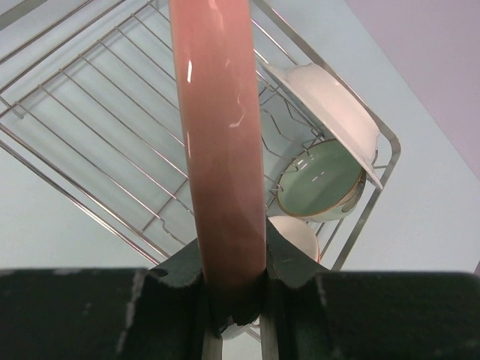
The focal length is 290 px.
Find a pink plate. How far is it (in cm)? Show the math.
Pixel: (218, 150)
Endpoints: (187, 164), (262, 156)
Size in pixels = sqrt((262 - 187)^2 + (164 - 156)^2) = 75 px
Real size ≈ 1.8 cm
Distance from the camera = focal length * real size / size in pixels = 290 * 1.8 / 75 = 7.0 cm
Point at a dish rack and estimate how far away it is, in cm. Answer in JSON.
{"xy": [91, 112], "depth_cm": 36.9}
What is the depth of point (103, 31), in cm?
39.4
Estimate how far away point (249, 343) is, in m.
0.38
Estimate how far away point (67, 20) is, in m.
0.38
